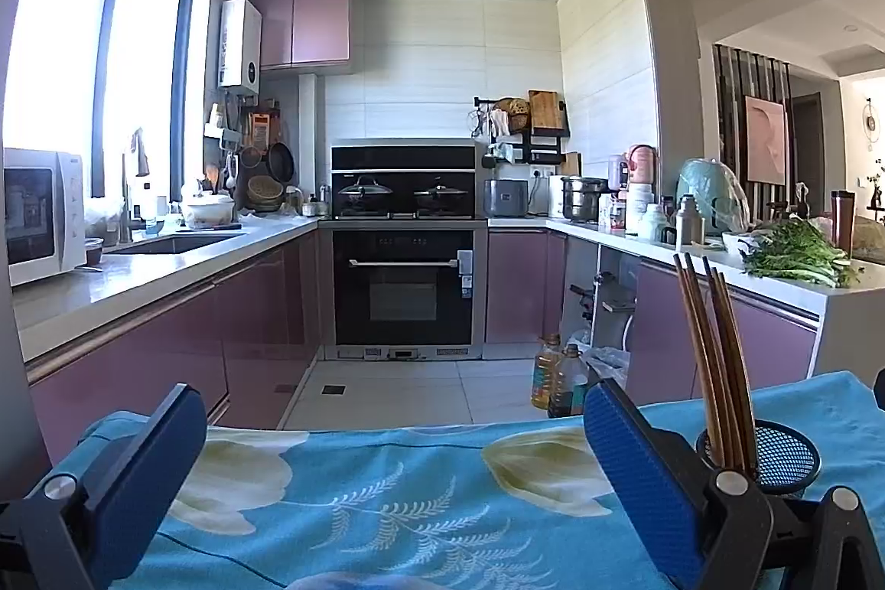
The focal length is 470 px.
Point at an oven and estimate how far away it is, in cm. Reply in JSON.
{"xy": [403, 287], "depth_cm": 257.0}
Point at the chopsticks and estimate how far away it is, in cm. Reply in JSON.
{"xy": [715, 363], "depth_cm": 24.9}
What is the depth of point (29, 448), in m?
0.339
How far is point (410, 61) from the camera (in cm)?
292.2
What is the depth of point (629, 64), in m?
1.950
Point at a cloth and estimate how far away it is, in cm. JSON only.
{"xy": [390, 524], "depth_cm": 30.6}
